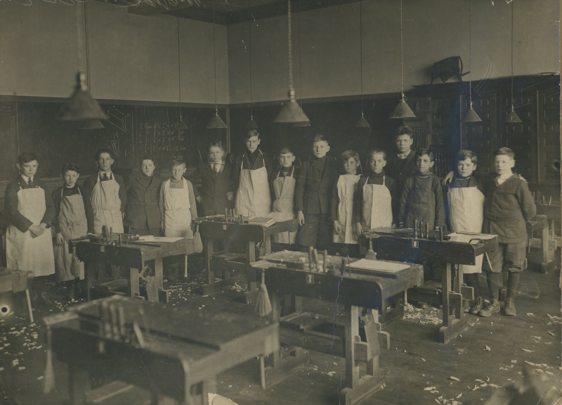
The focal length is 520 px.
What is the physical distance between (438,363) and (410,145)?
277cm

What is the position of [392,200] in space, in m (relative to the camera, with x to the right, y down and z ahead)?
(1.17, -0.03, 5.46)

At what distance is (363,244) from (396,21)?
9.25ft

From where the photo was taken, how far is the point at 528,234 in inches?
198

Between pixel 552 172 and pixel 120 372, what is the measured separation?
10.2 feet

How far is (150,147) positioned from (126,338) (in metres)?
4.34

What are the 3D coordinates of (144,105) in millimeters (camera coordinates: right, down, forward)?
(-1659, -1183, 6328)

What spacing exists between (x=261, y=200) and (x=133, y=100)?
174cm

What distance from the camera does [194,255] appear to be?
19.8ft

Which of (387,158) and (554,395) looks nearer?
(554,395)

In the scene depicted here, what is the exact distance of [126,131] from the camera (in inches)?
261

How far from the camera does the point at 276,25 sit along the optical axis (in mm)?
5352

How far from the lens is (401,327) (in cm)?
453

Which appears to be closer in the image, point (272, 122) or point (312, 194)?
point (312, 194)

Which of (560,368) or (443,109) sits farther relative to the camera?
(443,109)

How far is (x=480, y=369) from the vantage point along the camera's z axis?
3.69 m

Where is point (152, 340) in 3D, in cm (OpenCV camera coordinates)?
(-69, 75, 282)

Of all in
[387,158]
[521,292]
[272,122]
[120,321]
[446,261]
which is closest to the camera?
[120,321]

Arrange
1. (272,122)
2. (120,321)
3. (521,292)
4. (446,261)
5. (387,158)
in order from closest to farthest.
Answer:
(120,321), (446,261), (521,292), (387,158), (272,122)

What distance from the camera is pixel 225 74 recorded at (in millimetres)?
6219

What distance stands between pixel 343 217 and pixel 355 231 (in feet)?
0.63

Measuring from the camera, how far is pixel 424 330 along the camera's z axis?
4477 millimetres

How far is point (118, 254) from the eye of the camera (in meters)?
4.53
